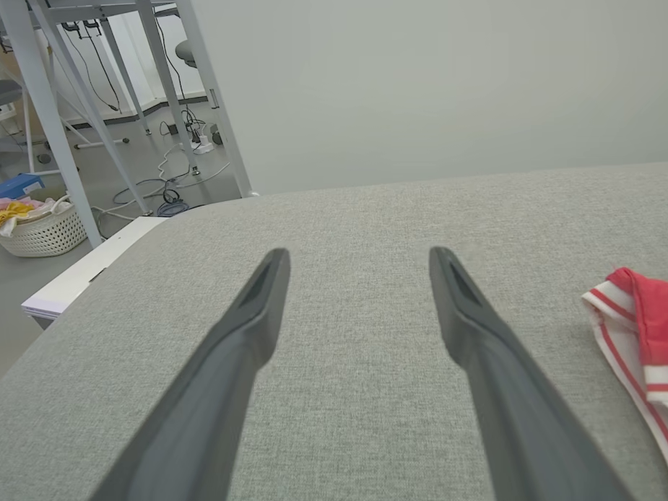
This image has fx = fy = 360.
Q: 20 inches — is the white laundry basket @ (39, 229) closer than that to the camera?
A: no
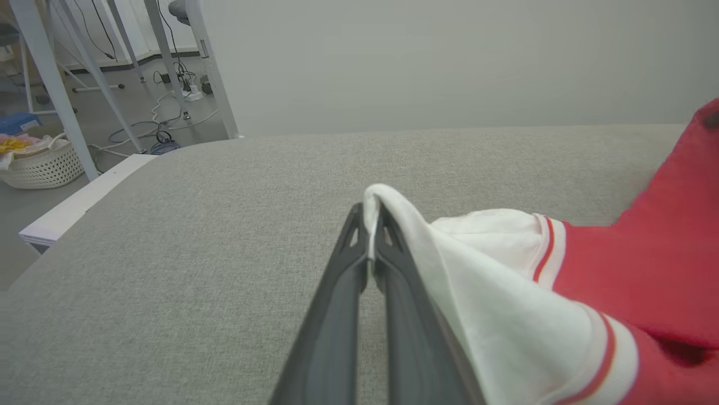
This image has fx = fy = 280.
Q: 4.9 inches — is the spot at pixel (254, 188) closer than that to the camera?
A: no
